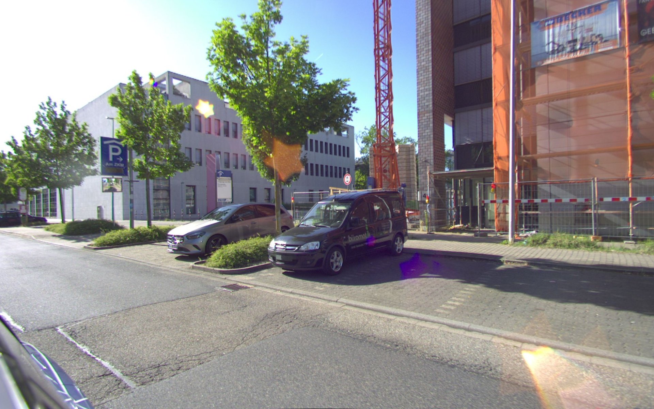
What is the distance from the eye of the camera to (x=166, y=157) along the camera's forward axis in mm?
15539

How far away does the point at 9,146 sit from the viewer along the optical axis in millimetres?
21566

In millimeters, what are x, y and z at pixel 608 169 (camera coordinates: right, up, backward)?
(9873, 1145, -11692)

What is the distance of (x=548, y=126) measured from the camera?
1282cm

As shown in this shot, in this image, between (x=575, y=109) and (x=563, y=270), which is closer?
(x=563, y=270)

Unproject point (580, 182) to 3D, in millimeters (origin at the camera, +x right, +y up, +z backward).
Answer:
(9283, 712, -12176)

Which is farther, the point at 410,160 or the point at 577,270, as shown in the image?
the point at 410,160

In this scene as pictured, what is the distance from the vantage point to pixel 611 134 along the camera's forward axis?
38.1 ft

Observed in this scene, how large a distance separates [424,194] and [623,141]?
7.14 meters

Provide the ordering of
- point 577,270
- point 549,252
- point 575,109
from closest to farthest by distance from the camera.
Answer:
point 577,270, point 549,252, point 575,109

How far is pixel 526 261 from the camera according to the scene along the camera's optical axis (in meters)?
7.54

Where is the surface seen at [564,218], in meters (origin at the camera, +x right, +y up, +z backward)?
(8.92, -0.56, -12.49)

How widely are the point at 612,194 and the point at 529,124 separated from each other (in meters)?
4.34

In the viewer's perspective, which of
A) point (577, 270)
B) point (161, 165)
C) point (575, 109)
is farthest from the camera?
point (161, 165)

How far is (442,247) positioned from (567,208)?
20.0ft

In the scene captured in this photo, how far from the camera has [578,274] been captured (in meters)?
6.54

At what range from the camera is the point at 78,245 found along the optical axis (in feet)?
50.3

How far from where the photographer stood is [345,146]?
7353cm

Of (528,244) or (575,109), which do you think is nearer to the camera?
(528,244)

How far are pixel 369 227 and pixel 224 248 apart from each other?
15.4 ft

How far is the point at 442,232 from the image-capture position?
15.5 meters

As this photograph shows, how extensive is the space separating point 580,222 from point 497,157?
5348mm

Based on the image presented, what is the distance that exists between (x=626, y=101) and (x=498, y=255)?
7881 millimetres
